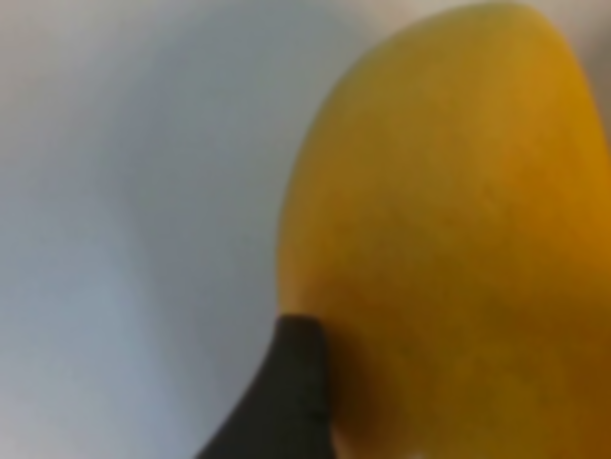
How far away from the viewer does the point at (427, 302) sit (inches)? 3.9 in
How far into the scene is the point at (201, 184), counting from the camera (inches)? 6.4 in
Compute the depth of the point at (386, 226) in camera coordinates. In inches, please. 4.1 in
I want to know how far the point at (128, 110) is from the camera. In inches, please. 6.2 in
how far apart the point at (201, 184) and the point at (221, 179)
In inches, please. 0.2 in
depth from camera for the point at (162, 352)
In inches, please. 6.7 in
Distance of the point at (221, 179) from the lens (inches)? 6.4 in
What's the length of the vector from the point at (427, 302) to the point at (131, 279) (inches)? 3.4 in
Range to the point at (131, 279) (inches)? 6.5 in
